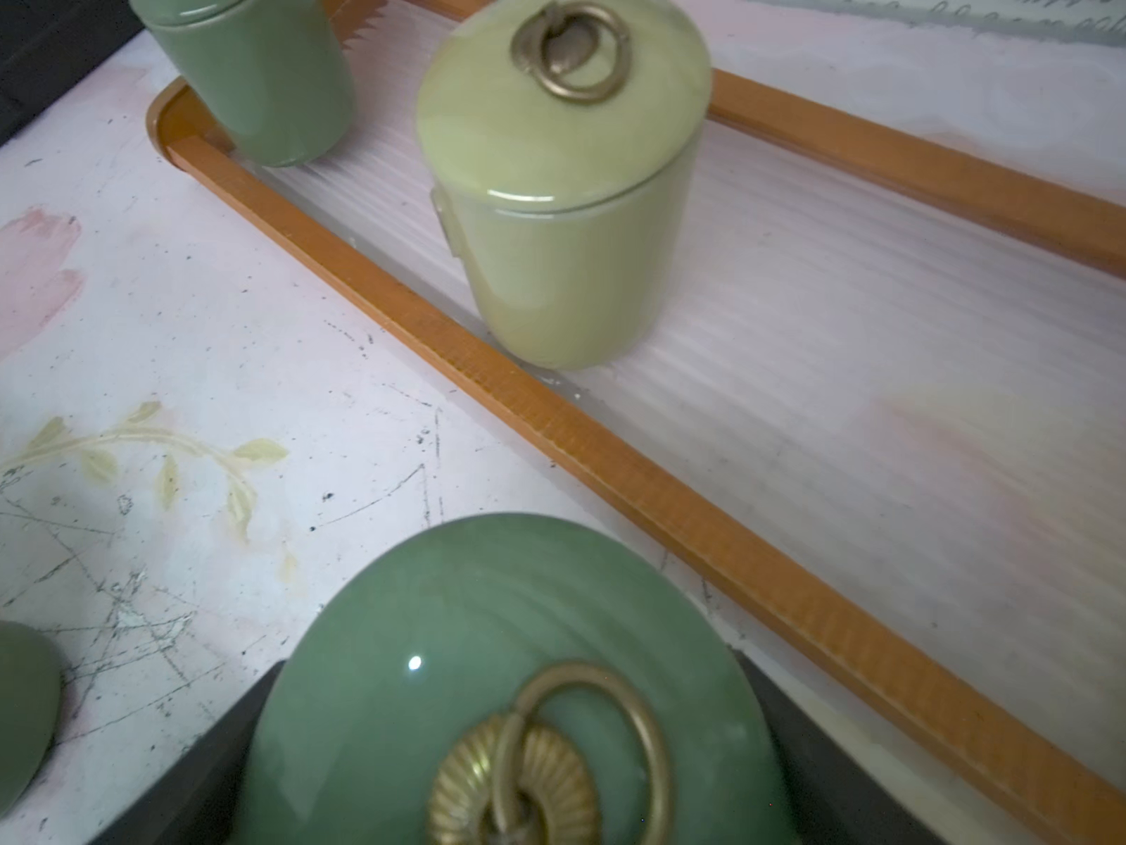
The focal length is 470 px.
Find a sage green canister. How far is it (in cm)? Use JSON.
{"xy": [563, 95], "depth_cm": 11.0}
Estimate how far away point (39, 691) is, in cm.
18.7
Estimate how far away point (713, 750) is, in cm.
6.5
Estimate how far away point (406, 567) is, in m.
0.080
